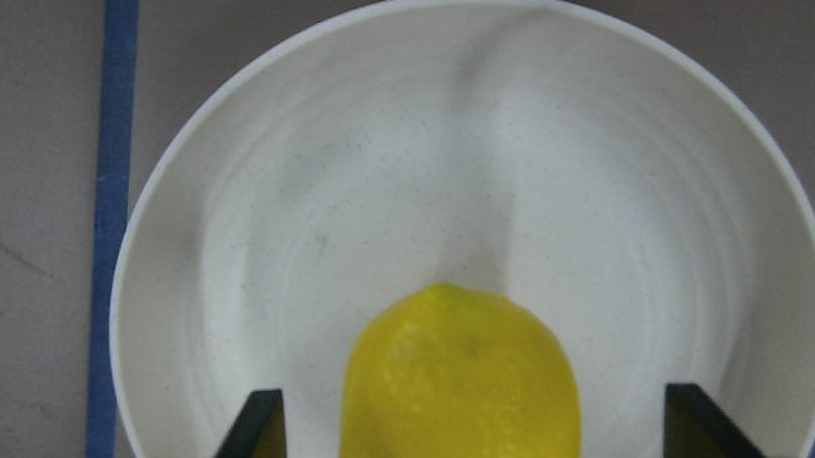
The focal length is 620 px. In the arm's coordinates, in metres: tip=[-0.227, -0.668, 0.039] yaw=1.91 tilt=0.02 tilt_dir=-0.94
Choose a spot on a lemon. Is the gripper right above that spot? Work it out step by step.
Lemon: pixel (462, 404)
Going straight down, the gripper lands at: (470, 400)
Offset right in the image ≈ -0.003 m
Offset up in the image ≈ 0.010 m
Image right, in the arm's axes = (cos(yaw), sin(yaw)) = (cos(1.91), sin(1.91)) = (-0.333, 0.943)
Image up, in the arm's axes = (-sin(yaw), cos(yaw)) = (-0.943, -0.333)
Move = offset right × image right + offset up × image up = -0.003 × (-0.333, 0.943) + 0.010 × (-0.943, -0.333) = (-0.008, -0.006) m
New position = tip + move = (-0.227, -0.668) + (-0.008, -0.006) = (-0.235, -0.674) m
Distance to move = √((-0.008)² + (-0.006)²) = 0.010 m
Lined up (within 0.02 m)? 0.010 < 0.02, so yes
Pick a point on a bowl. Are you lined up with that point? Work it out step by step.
Bowl: pixel (521, 148)
Going straight down, the gripper lands at: (470, 400)
Offset right in the image ≈ 0.018 m
Offset up in the image ≈ 0.063 m
Image right, in the arm's axes = (cos(yaw), sin(yaw)) = (cos(1.91), sin(1.91)) = (-0.333, 0.943)
Image up, in the arm's axes = (-sin(yaw), cos(yaw)) = (-0.943, -0.333)
Move = offset right × image right + offset up × image up = 0.018 × (-0.333, 0.943) + 0.063 × (-0.943, -0.333) = (-0.065, -0.004) m
New position = tip + move = (-0.227, -0.668) + (-0.065, -0.004) = (-0.292, -0.672) m
Distance to move = √((-0.065)² + (-0.004)²) = 0.065 m
Lined up (within 0.02 m)? 0.065 ≥ 0.02, so no
